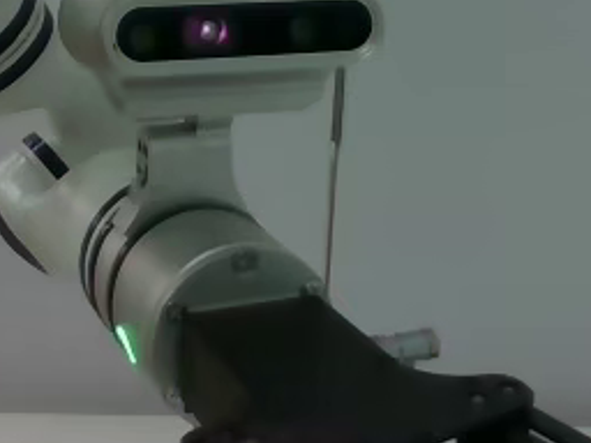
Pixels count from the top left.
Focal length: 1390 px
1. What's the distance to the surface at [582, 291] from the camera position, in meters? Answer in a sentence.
The depth of the surface at [582, 291] is 0.798 m.
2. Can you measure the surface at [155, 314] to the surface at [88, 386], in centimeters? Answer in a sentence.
The surface at [155, 314] and the surface at [88, 386] sit about 39.4 cm from each other.
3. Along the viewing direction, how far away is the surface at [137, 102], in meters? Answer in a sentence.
The z-distance from the camera to the surface at [137, 102] is 0.424 m.
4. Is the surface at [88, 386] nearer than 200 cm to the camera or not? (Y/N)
Y
